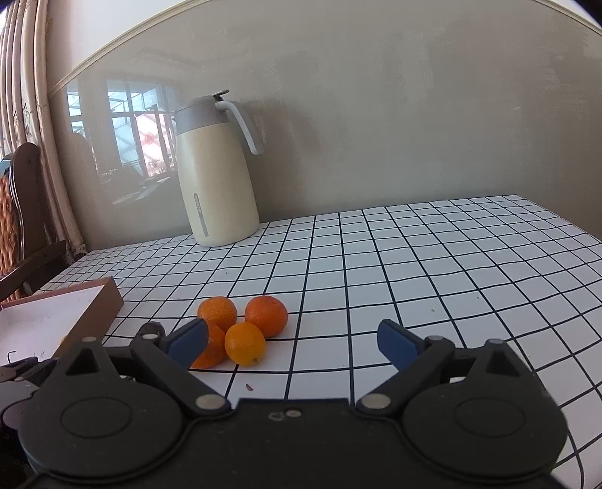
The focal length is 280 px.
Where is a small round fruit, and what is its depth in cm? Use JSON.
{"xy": [245, 342], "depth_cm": 21.0}
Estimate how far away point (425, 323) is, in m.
0.224
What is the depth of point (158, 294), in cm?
36.7
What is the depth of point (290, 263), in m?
0.382
